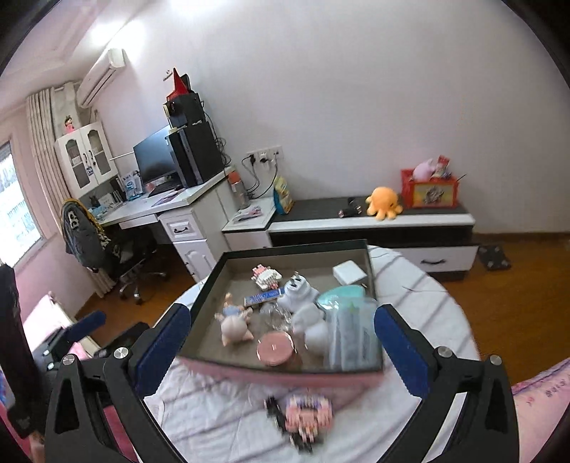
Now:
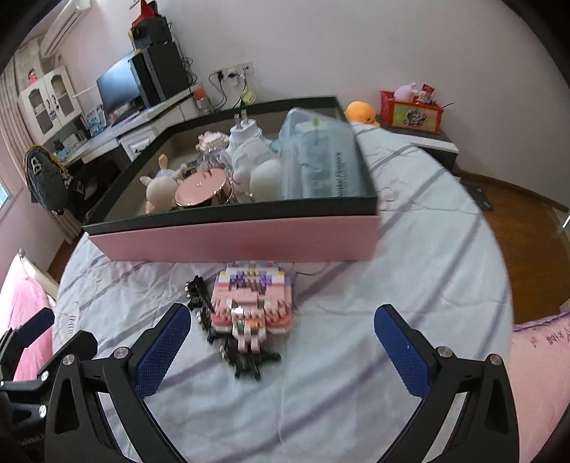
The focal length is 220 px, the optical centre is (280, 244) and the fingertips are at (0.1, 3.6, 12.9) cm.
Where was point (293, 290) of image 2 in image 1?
[332, 406]
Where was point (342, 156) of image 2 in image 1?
[367, 330]
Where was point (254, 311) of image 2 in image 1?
[311, 421]
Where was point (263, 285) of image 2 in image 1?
[316, 406]
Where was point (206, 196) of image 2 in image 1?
[281, 360]
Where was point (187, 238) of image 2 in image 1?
[264, 376]
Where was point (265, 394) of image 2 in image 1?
[314, 459]
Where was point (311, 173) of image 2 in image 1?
[347, 343]
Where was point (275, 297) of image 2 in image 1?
[323, 414]
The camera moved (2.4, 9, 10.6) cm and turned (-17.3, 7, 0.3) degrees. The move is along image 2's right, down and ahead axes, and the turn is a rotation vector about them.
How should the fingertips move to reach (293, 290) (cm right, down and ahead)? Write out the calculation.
Match in image 1: (332, 406)
Lens distortion: too large to triangulate
Depth by eye ≈ 15.2 cm
Right of the camera = (x - centre x) * depth / focal length = (293 - 280) * 15.2 / 220 = 0.9 cm
Down from the camera = (y - centre y) * depth / focal length = (290 - 244) * 15.2 / 220 = 3.2 cm
Offset = (right, down, depth) - fingertips = (0.9, 3.2, 15.2) - (0.1, 3.6, 12.9) = (0.8, -0.4, 2.3) cm
Between the fingers? no
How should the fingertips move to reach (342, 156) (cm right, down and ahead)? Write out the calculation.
Match in image 1: (367, 330)
Lens distortion: too large to triangulate
Depth by eye ≈ 14.8 cm
Right of the camera ≈ 4.5 cm
Down from the camera ≈ -6.5 cm
Offset = (right, down, depth) - fingertips = (4.5, -6.5, 14.8) - (0.1, 3.6, 12.9) = (4.4, -10.1, 1.9) cm
Between the fingers? no
